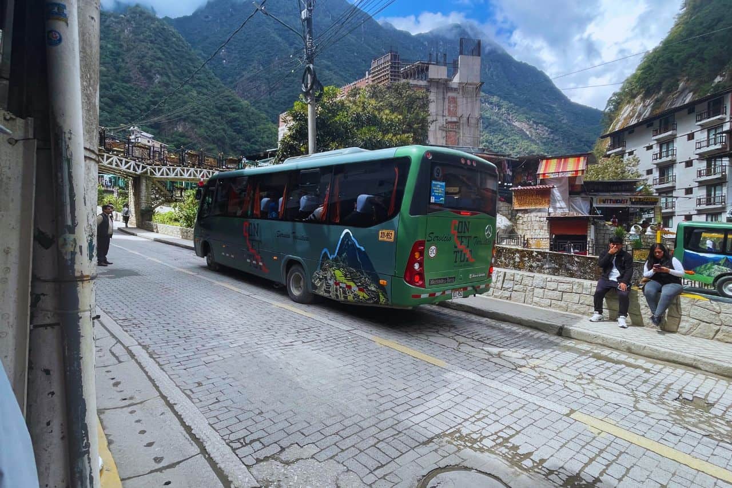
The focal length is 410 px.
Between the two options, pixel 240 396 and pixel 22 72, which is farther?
pixel 240 396

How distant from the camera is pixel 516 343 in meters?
6.23

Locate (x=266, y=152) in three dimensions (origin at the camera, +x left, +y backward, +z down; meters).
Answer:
(9.41, -38.22, -8.63)

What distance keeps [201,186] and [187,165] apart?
69.6 ft

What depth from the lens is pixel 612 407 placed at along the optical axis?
412cm

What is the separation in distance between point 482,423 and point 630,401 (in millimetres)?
1824

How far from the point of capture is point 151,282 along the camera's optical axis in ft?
32.2

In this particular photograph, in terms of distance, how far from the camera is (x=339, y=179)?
290 inches

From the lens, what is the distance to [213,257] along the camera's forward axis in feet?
38.5

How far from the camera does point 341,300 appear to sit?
737 centimetres

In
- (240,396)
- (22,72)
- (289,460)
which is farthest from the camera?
(240,396)

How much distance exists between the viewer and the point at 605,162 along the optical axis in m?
38.9

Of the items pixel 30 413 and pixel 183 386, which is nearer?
pixel 30 413

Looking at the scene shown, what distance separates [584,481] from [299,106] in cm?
1950

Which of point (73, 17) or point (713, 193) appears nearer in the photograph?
point (73, 17)

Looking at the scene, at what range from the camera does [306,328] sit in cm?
648

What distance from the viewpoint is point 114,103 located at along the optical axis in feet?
154

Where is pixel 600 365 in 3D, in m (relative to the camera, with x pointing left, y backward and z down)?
(-3.12, -5.40, 1.62)

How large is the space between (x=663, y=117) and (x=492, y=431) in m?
52.5

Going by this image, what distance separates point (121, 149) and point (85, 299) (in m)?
30.9

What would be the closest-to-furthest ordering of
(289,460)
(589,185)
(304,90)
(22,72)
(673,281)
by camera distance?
(22,72) → (289,460) → (673,281) → (304,90) → (589,185)

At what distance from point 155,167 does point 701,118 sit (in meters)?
48.8

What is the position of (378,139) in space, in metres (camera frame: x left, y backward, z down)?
(-0.71, -22.47, -5.80)
